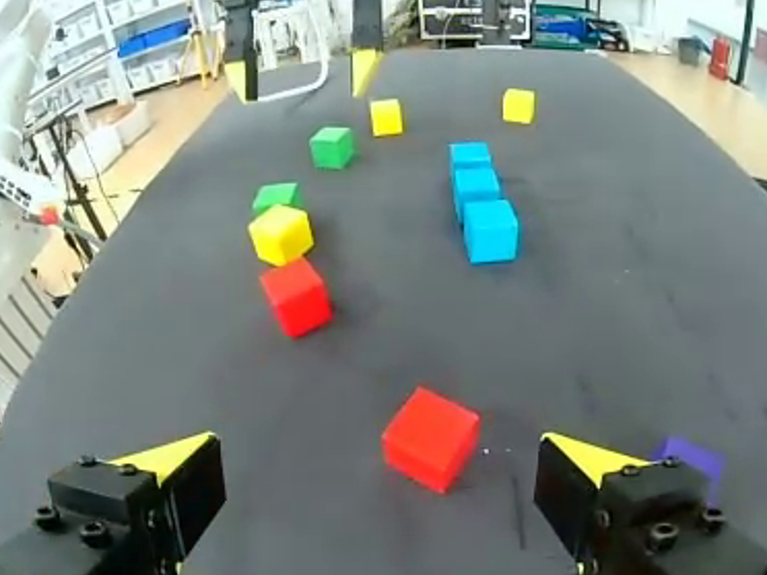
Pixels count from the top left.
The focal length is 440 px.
If we keep only the pixel columns to the left of the green cube at [332, 143]'s center, is the blue cube at [489, 219]'s center kept?
no

If the photo were rotated 90 degrees clockwise, which would be further right: the yellow cube at [283, 231] or the green cube at [332, 143]?
the green cube

Scanning the image column by column from left to right, which do you reach first, the blue cube at [489, 219] or the green cube at [332, 143]?
the green cube

If you cropped rows off the bottom of the photo one at a time, which of the green cube at [332, 143] or the yellow cube at [283, 231] would disappear first?
the yellow cube

